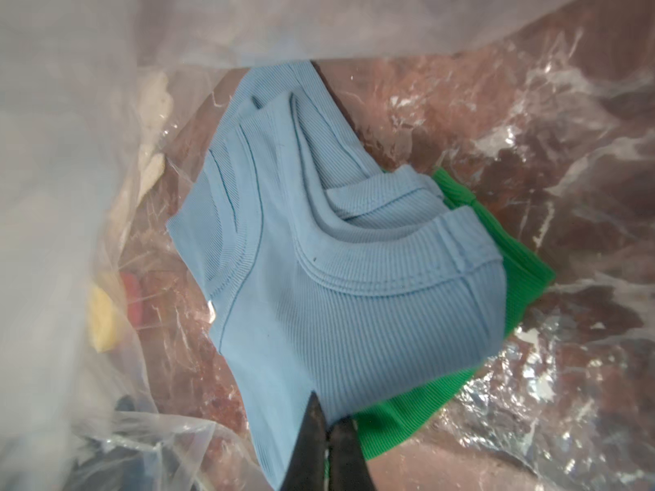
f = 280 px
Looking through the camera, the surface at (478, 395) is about 6.2in away.
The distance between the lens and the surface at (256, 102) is 9.9in.
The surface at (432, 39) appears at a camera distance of 7.0in.
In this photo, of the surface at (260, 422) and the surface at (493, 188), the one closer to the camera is the surface at (493, 188).
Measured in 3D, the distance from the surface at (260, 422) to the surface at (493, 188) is 8.6in.
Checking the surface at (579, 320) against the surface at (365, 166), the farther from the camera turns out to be the surface at (365, 166).
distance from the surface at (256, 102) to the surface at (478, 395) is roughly 10.6in
